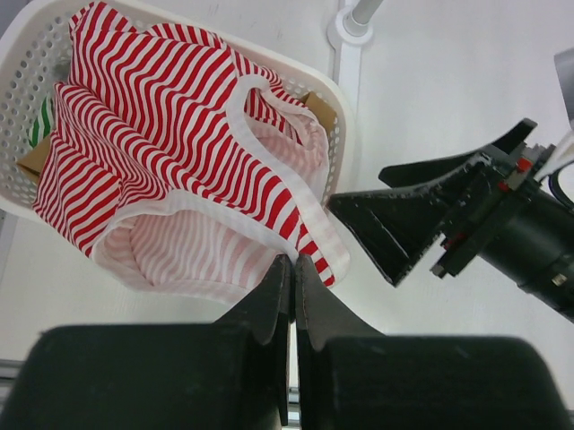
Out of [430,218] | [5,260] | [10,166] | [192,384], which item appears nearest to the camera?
[192,384]

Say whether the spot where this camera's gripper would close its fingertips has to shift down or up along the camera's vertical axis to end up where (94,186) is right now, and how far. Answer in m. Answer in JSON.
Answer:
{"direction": "up", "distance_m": 0.041}

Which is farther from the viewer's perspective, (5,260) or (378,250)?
(5,260)

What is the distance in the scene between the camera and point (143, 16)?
36.1 centimetres

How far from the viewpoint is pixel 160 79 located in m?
0.258

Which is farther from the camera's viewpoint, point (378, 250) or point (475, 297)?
point (475, 297)

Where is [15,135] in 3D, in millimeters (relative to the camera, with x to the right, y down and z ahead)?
(-279, -81, 350)

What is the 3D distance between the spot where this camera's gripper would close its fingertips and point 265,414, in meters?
0.092

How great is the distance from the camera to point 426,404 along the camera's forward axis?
29mm

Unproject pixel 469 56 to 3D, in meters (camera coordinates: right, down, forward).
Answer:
(0.270, -0.241, 0.526)

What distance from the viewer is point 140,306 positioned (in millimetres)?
401

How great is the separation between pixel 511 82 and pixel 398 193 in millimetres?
456

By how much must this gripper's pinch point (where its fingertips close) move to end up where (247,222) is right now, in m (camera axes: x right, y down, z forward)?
(-0.023, -0.016, 0.024)

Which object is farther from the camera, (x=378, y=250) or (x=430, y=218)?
(x=378, y=250)

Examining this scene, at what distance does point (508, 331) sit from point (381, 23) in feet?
1.555

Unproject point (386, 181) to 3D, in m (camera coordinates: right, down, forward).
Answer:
(0.087, -0.031, 0.321)

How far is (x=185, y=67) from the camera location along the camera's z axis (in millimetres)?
262

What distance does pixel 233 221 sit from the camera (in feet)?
0.589

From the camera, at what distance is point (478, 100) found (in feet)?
1.707

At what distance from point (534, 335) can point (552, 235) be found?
0.387 meters

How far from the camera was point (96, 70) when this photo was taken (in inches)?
10.43

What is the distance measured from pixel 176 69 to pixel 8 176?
0.698 ft

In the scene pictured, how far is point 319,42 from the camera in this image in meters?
0.482

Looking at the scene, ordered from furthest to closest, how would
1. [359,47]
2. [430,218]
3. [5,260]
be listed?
[359,47], [5,260], [430,218]

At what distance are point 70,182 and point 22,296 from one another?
8.03 inches

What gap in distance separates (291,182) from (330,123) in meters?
0.244

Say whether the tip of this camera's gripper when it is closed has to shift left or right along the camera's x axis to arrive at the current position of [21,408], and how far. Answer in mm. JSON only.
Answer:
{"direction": "left", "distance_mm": 24}
